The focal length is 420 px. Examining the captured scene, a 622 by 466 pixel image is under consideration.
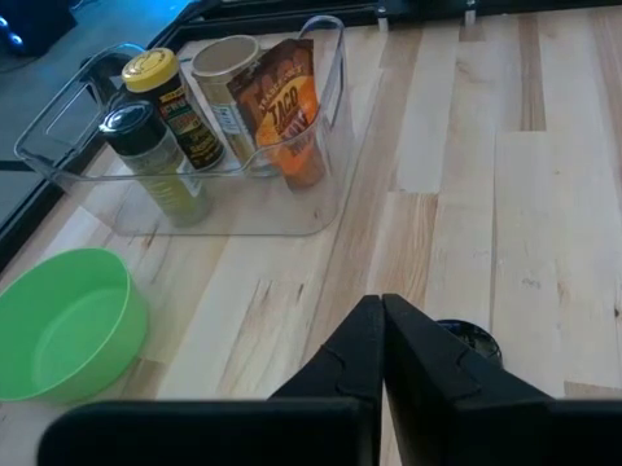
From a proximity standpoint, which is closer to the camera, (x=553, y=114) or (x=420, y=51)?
(x=553, y=114)

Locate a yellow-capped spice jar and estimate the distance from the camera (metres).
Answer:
(170, 105), 0.387 metres

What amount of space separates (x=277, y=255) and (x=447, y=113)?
0.219 metres

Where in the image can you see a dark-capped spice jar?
(144, 154)

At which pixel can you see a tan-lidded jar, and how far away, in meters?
(231, 84), 0.295 meters

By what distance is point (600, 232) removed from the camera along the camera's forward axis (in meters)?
0.285

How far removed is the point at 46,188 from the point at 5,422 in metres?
0.249

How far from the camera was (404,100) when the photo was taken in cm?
43.5

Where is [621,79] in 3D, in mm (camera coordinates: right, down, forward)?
(294, -146, 371)

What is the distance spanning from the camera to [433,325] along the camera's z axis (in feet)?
0.275

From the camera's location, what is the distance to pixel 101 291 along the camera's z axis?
36.9 centimetres

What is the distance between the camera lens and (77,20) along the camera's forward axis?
3444mm

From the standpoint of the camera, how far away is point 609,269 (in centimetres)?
26.6

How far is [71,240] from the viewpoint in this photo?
430 mm

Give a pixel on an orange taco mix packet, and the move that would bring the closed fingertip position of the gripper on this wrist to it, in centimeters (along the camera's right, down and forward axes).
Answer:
[281,110], offset (-4.2, -11.7, 23.0)

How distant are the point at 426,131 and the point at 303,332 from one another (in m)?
0.226

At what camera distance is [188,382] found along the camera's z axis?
0.301m

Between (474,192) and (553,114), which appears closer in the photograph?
(474,192)

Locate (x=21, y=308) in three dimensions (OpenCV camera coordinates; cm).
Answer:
(-22.5, 5.9, 34.4)

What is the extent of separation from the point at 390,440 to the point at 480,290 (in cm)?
11.6

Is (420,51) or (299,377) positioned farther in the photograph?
(420,51)
